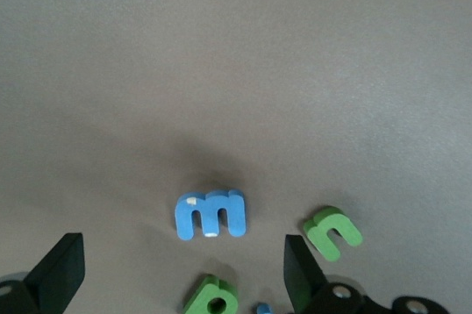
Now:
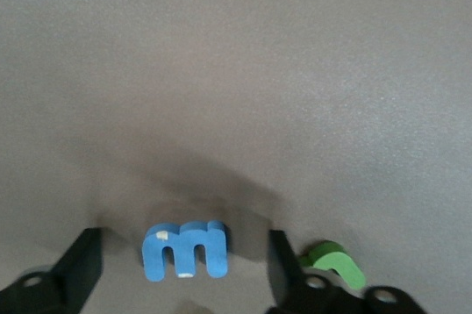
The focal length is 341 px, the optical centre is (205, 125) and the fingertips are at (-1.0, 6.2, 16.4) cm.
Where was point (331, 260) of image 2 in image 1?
[332, 220]
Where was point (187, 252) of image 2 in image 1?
[212, 215]
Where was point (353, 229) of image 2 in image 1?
[350, 196]
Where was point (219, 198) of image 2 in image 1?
[237, 170]
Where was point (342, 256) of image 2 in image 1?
[342, 217]
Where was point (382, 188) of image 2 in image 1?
[374, 160]
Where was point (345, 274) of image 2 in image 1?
[344, 232]
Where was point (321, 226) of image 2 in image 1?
[323, 194]
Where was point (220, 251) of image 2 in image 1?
[239, 214]
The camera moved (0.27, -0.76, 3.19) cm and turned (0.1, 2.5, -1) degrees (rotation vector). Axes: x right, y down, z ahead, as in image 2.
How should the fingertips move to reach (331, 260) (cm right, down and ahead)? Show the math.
Same point in image 1: (332, 220)
Lens distortion: small
With the camera's turn undone = (332, 220) rotated by (-0.1, -2.5, 1) degrees = (314, 221)
Disparity in y = 221 - 260 = -39 px
Pixels from centre = 221 - 125 = 96 px
Depth = (focal length · move down - pixels from centre · move ahead) / disparity = (341 · (-0.76) - 96 · 3.19) / (-39) = (-259.16 - 306.24) / (-39) = -565.4 / (-39) = 14.5 cm
Right of the camera = (x - centre x) · depth / focal length = (331 - 205) · 14.5 / 341 = 5.4 cm
Down from the camera = (y - centre y) · depth / focal length = (260 - 125) · 14.5 / 341 = 5.7 cm
From the fingertips = (right, down, depth) - fingertips = (5.4, 5.7, 14.5) - (-1.0, 6.2, 16.4) = (6.4, -0.5, -1.9) cm
If I closed now, would that point be between the fingertips? no
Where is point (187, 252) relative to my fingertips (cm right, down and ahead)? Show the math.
Same point in image 1: (212, 215)
Lens distortion: small
With the camera's turn undone = (212, 215) rotated by (-0.1, -2.5, 1) degrees = (196, 216)
Disparity in y = 216 - 252 = -36 px
Pixels from centre = 216 - 125 = 91 px
Depth = (focal length · move down - pixels from centre · move ahead) / disparity = (341 · (-0.76) - 91 · 3.19) / (-36) = (-259.16 - 290.29) / (-36) = -549.45 / (-36) = 15.3 cm
Right of the camera = (x - centre x) · depth / focal length = (187 - 205) · 15.3 / 341 = -0.8 cm
Down from the camera = (y - centre y) · depth / focal length = (252 - 125) · 15.3 / 341 = 5.7 cm
From the fingertips = (right, down, depth) - fingertips = (-0.8, 5.7, 15.3) - (-1.0, 6.2, 16.4) = (0.2, -0.5, -1.1) cm
If I closed now, would that point be between the fingertips? yes
